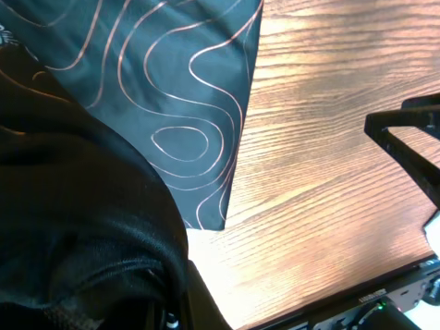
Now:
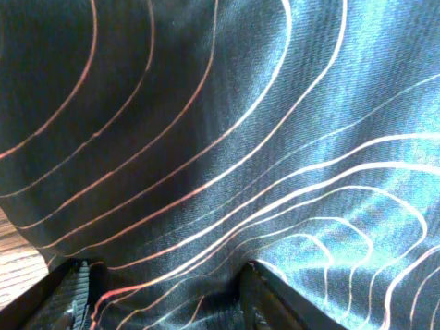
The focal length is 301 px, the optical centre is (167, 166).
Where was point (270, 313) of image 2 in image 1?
on the gripper
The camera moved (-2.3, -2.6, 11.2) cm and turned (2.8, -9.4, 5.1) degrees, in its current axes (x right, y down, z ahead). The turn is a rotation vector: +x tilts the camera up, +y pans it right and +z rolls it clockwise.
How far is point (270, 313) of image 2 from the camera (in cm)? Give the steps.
In image 1: it moves with the camera, so can't triangulate
Depth by eye: about 7.2 cm
